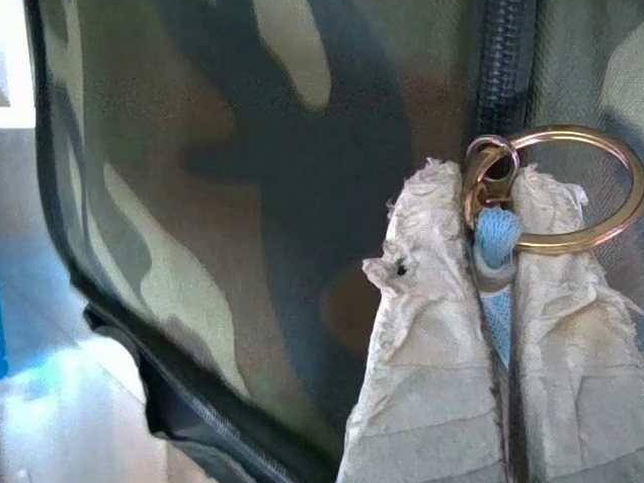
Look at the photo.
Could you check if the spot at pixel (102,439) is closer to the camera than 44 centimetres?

no

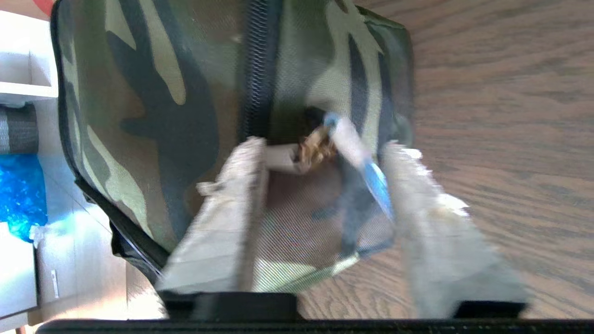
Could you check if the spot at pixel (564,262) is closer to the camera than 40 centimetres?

yes

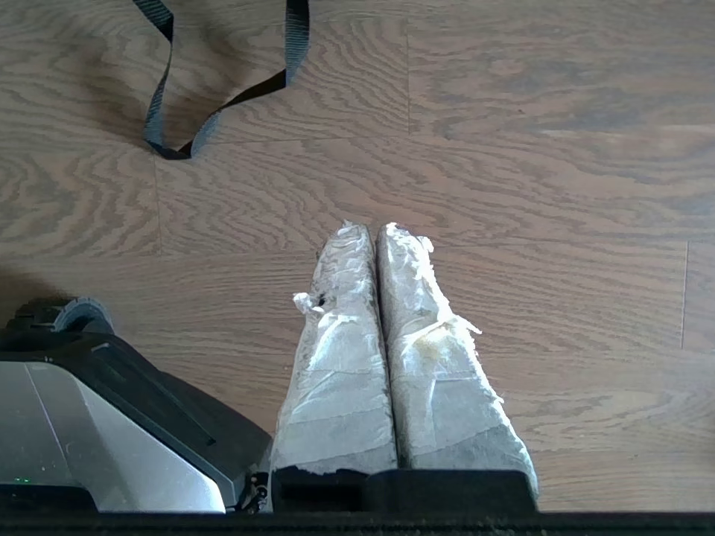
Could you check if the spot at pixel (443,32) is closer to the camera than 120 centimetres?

yes

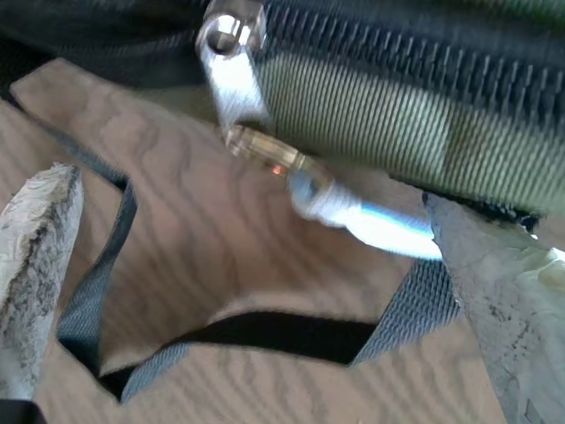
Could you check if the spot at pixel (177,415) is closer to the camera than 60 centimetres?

yes

